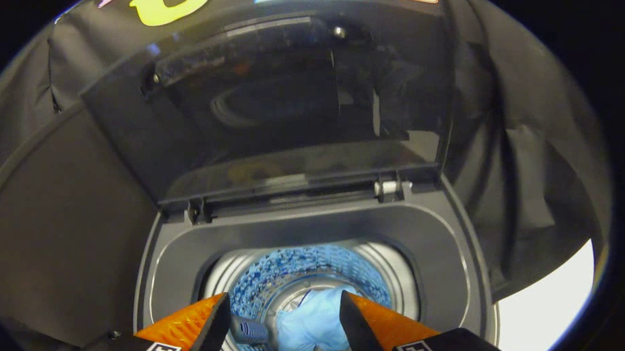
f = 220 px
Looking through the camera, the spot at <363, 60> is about 16.4 cm away.
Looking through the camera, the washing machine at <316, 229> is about 25.5 cm away.
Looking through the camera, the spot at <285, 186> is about 26.9 cm away.
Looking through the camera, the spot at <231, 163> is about 23.6 cm away.
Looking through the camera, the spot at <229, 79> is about 16.6 cm away.
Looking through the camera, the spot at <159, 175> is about 22.9 cm away.
